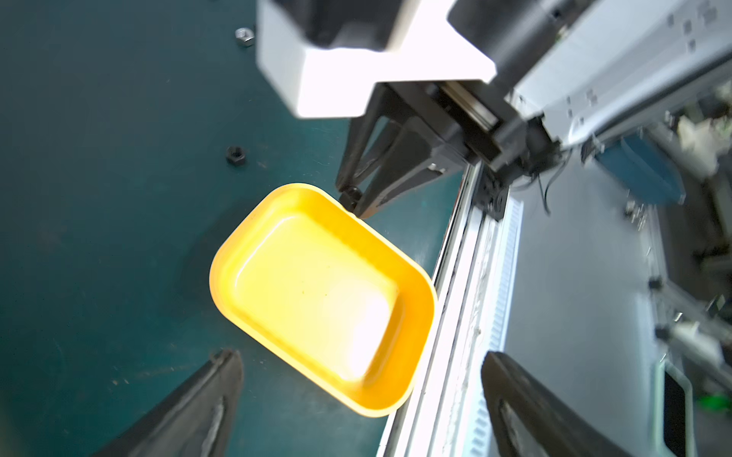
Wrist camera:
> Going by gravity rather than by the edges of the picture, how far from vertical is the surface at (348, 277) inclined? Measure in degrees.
Approximately 89°
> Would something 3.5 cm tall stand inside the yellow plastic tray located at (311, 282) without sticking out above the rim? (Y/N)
Y
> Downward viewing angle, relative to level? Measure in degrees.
Approximately 62°
